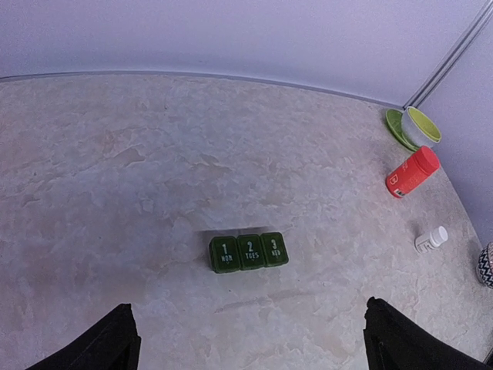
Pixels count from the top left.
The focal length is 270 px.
Query: To approach the small white-capped bottle at pixel (430, 240) from its side facing away from the gripper, should you come in from the right or left, in the camera's view?
Result: right
Query: Would you need to subtract from the red-orange bottle at pixel (420, 166)'s x-coordinate to reach the centre's x?
Result: yes
Query: Which way should the small white-capped bottle at pixel (430, 240) slide to get farther from the centre of the photo, right or left?
Result: right
Query: Is a left pan the correct fix for the red-orange bottle at pixel (420, 166) being off-centre?
Result: no
